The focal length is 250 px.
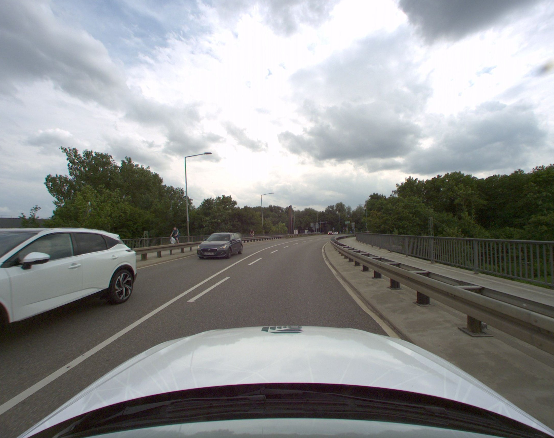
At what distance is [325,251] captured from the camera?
1771cm

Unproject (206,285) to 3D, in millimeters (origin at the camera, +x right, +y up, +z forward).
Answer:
(-1986, -1848, 6857)

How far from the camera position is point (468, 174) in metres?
66.3

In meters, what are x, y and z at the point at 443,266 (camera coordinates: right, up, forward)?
(5.54, -1.58, 8.17)

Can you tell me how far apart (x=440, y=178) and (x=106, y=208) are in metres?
83.7

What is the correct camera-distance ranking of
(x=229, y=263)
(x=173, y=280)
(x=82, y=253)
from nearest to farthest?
1. (x=82, y=253)
2. (x=173, y=280)
3. (x=229, y=263)

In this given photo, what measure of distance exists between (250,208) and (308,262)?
4176 centimetres

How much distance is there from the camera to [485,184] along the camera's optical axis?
67.1m

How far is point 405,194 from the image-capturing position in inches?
2882

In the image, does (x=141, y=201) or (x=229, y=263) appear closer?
(x=229, y=263)

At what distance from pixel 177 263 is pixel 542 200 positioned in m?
74.8

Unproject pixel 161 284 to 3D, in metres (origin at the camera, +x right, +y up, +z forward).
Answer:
(-3.33, -1.87, 7.06)

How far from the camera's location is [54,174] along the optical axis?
63184mm

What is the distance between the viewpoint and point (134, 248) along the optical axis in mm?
5946

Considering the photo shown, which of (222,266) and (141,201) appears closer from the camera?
(222,266)

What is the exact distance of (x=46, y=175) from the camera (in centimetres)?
6455

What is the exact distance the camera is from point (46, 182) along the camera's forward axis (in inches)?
2512

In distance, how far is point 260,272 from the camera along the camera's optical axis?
30.0 ft

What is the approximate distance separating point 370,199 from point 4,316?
73.9m

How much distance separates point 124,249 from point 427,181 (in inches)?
3538

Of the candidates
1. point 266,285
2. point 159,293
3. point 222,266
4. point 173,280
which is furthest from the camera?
point 222,266

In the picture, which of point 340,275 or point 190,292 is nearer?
point 190,292

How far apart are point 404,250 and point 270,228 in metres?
50.2
